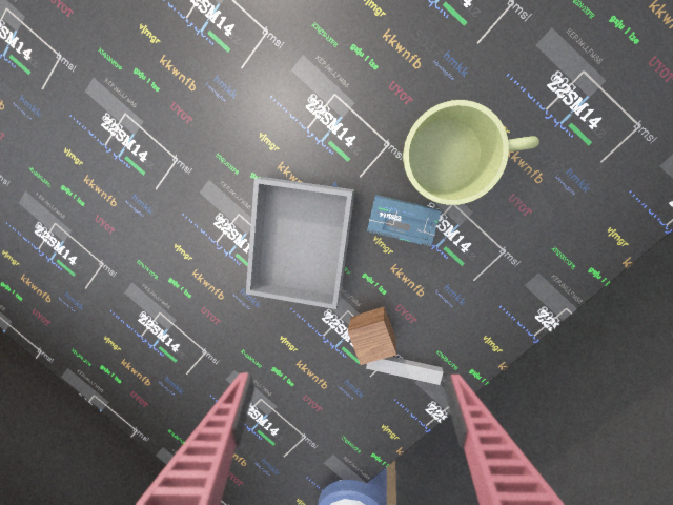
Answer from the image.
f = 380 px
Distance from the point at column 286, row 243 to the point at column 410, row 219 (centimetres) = 13.7
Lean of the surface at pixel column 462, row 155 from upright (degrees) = 90
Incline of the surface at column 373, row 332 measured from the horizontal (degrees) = 0
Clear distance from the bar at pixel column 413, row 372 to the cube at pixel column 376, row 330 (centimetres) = 0.7
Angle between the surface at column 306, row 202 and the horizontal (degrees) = 0
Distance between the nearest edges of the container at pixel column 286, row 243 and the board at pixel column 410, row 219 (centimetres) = 1.9
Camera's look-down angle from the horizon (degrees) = 75
